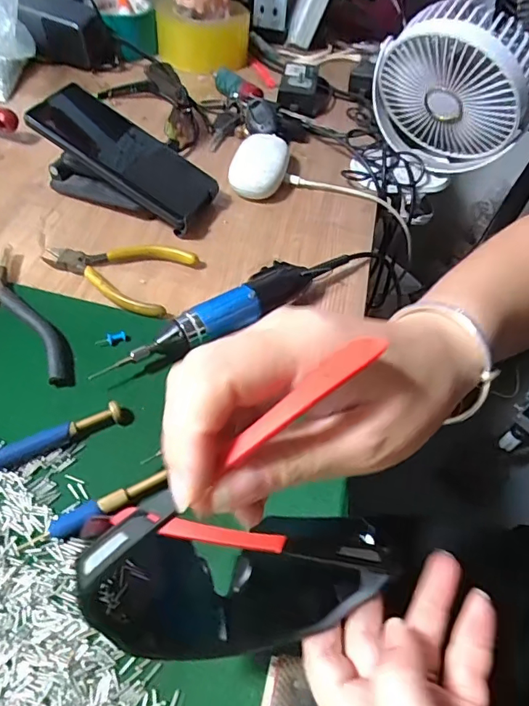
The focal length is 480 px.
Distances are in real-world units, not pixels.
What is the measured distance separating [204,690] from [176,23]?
727 mm

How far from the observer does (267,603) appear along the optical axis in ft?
0.76

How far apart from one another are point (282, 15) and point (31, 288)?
0.61 metres

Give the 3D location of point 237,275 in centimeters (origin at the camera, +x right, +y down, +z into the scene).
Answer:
(-2.4, -6.9, 42.6)

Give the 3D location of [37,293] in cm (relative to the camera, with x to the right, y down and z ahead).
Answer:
(-18.5, -4.8, 38.8)

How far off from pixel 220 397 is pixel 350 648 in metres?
0.17

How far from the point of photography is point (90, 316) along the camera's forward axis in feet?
1.25

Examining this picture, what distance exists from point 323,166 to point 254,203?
12.8 centimetres

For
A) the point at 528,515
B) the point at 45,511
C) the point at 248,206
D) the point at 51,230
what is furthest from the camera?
the point at 528,515

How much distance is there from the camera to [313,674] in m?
0.22

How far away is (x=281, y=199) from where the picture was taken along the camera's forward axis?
1.633ft

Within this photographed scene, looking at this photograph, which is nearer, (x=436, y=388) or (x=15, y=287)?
(x=436, y=388)

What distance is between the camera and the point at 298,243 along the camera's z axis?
0.46m

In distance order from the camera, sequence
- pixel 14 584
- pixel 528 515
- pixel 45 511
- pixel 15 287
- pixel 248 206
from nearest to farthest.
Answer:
pixel 14 584 → pixel 45 511 → pixel 15 287 → pixel 248 206 → pixel 528 515

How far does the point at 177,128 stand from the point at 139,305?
0.27m

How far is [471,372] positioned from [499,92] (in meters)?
0.37

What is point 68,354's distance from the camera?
35.0 cm

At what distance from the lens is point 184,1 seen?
0.62 meters

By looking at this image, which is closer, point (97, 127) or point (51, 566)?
point (51, 566)

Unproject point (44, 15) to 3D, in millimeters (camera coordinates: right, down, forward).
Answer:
(-273, -418, 584)

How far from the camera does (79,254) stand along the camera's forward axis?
409 mm

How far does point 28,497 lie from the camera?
0.29 meters

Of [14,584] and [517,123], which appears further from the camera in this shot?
[517,123]
